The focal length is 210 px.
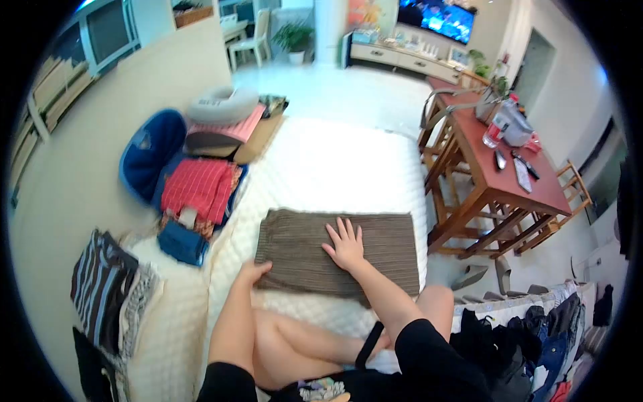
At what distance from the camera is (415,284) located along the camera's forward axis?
543 millimetres

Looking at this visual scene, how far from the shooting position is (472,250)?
0.919 m

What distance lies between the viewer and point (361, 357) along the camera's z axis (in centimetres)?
45.2

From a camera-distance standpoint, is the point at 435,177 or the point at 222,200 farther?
the point at 435,177

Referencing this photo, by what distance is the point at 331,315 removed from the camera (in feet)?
1.740

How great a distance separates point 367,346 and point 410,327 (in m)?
0.229

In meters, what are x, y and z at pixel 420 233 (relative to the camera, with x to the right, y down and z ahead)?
(0.327, 0.086, 0.616)

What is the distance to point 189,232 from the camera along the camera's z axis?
52.4 centimetres

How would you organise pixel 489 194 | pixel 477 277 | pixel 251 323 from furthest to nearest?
pixel 477 277 > pixel 489 194 > pixel 251 323

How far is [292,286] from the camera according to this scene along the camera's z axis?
0.533 m

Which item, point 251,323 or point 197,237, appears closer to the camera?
point 251,323

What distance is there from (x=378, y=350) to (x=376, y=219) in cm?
39.4

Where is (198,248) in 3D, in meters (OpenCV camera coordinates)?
(-0.364, 0.122, 0.527)

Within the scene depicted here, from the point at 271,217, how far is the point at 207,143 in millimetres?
549

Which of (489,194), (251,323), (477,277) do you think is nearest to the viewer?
(251,323)

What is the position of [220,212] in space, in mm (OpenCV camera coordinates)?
(-293, 14, 550)

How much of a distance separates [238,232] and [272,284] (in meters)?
0.194

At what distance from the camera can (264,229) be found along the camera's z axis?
585mm

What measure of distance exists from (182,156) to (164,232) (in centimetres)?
29.8

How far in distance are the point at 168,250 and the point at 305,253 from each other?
0.420m

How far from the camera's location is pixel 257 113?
2.394 ft

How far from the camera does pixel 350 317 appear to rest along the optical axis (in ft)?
1.713

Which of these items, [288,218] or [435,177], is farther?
[435,177]
